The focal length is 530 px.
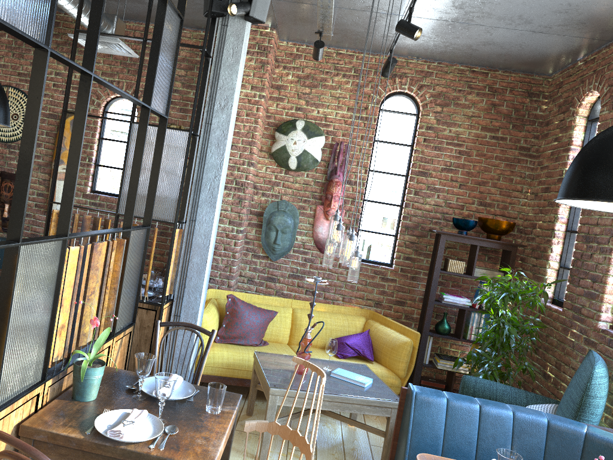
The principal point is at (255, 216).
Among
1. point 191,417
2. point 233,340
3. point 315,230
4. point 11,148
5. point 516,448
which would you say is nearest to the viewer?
point 191,417

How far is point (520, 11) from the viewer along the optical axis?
3772 mm

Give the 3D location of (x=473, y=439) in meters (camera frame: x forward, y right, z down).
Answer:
(2.74, 1.13, 1.16)

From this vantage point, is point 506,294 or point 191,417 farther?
point 506,294

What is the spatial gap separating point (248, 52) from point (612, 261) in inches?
136

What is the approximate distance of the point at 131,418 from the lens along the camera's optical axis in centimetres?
211

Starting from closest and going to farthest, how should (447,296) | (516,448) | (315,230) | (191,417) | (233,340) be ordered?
(191,417), (516,448), (233,340), (447,296), (315,230)

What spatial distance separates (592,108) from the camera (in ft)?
14.4

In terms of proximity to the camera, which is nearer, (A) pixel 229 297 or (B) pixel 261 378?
(B) pixel 261 378

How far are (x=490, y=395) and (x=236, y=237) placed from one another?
8.37 ft

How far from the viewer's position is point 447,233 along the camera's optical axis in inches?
192

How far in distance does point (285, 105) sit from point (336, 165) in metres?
0.81

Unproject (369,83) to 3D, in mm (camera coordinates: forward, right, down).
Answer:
(5298, 1128, -1333)

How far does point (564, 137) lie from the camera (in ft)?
15.0

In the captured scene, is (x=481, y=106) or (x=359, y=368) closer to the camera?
(x=359, y=368)

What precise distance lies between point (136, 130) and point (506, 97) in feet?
11.9

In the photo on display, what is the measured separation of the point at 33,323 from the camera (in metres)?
2.01

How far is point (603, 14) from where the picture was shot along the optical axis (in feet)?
11.8

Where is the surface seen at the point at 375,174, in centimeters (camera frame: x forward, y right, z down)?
(544, 122, -43)

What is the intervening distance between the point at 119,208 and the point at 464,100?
352 cm

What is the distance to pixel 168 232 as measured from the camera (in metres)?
5.57

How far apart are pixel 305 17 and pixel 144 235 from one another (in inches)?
103

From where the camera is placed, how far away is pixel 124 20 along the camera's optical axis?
5.58 m
